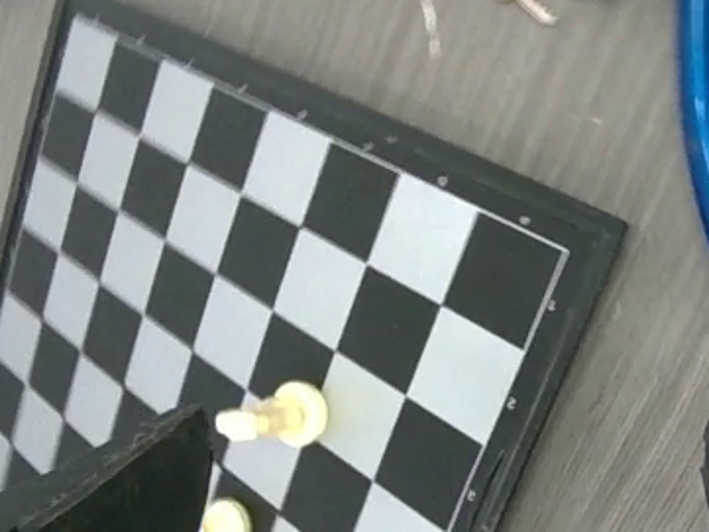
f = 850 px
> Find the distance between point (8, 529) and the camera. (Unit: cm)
I'd say 9.4 cm.
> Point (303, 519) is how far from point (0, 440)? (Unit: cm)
I'd say 21.5 cm.
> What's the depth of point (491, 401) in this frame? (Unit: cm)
Depth: 27.7 cm.
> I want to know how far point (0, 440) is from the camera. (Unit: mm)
It's about 467 mm away.
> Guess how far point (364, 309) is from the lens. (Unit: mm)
I'd estimate 312 mm.
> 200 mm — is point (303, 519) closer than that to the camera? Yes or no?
No.
